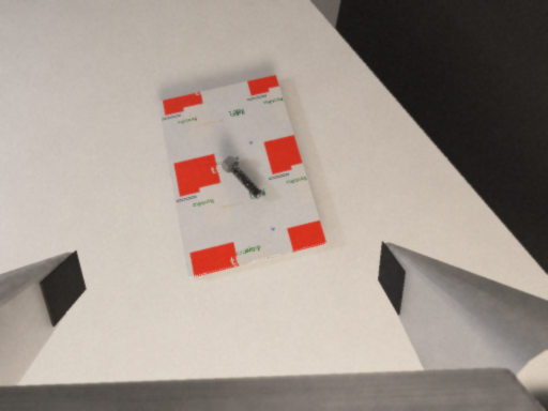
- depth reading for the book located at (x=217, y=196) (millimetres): 357
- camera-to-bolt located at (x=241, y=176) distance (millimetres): 350
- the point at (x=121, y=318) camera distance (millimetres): 334
